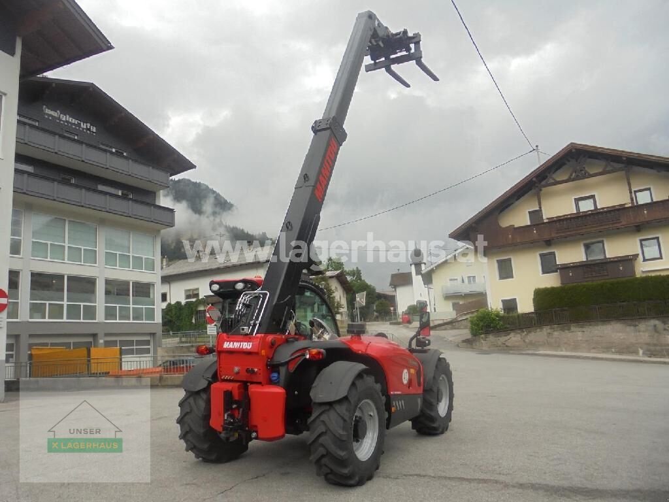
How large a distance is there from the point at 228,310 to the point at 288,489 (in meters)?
2.21

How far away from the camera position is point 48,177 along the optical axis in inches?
910

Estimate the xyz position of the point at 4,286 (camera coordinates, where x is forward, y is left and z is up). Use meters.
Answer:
(13.89, 8.97, -0.97)

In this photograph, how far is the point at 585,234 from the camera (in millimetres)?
27969

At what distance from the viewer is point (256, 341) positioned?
4852 millimetres

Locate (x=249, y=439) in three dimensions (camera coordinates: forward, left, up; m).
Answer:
(5.17, 0.86, -1.91)

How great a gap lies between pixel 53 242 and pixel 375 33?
70.8 feet

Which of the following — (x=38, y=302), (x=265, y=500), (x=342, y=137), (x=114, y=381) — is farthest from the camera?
(x=38, y=302)

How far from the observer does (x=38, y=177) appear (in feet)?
74.2

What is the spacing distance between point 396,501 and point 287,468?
1518mm

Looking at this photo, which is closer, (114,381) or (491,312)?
(114,381)

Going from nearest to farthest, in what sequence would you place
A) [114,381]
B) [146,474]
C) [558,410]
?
[146,474], [558,410], [114,381]

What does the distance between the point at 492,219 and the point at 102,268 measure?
881 inches

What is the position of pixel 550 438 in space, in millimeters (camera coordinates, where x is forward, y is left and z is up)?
(6316, -2672, -2316)

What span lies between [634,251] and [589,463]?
25.4m

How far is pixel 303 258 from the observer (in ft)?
18.1

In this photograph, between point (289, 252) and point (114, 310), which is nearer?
point (289, 252)

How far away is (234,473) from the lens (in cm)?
516

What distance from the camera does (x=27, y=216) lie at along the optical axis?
23031mm

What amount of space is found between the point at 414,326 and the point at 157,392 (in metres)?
27.1

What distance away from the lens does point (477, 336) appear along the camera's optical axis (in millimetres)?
27266

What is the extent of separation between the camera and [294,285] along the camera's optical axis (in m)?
5.52

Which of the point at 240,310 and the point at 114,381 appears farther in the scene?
the point at 114,381
